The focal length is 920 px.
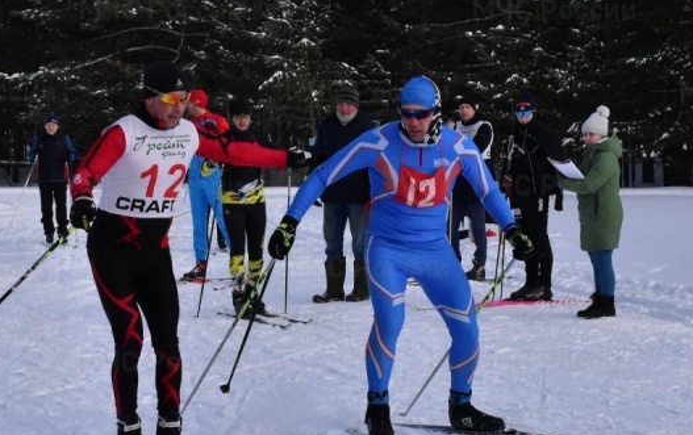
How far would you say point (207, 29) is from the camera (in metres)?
34.6

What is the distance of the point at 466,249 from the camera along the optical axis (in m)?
12.6

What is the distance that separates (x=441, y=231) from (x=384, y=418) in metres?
1.04

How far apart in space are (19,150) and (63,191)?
34.9m

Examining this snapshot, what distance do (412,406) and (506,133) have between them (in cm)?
2711

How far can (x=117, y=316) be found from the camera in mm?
4495

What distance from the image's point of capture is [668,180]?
33.3 m

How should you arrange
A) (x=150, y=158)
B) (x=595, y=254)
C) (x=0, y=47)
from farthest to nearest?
(x=0, y=47), (x=595, y=254), (x=150, y=158)

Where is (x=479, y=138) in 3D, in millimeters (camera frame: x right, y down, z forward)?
(1429, -848, 9828)

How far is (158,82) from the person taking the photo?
174 inches

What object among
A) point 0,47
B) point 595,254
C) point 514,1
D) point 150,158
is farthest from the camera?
point 0,47

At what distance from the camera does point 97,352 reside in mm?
7194

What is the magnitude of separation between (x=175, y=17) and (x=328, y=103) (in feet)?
21.0

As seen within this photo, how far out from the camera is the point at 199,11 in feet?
114

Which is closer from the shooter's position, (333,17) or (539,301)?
(539,301)

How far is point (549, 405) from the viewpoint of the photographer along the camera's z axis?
17.5ft

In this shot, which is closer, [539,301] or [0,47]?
[539,301]

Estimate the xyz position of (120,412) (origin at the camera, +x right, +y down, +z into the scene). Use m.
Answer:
(-1.10, 0.95, 4.54)

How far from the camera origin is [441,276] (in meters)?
4.81

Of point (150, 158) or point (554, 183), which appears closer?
point (150, 158)

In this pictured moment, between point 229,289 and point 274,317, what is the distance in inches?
71.5

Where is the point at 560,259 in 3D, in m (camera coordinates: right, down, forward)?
(2.76, 0.54, 11.67)

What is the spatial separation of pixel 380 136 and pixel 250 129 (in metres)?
4.65
